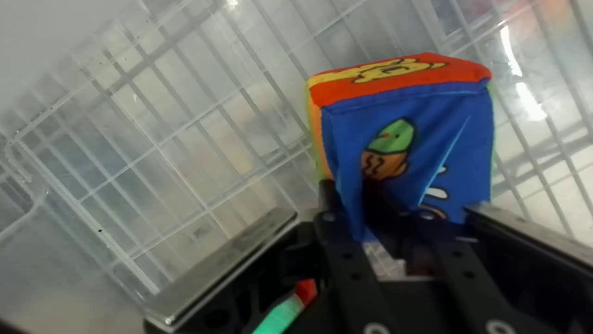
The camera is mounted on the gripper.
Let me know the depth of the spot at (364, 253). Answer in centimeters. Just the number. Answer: 9.8
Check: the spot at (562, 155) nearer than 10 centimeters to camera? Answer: no
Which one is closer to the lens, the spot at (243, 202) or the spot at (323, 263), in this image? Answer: spot at (323, 263)
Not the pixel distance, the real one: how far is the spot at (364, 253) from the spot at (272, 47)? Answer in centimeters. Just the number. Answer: 16.3
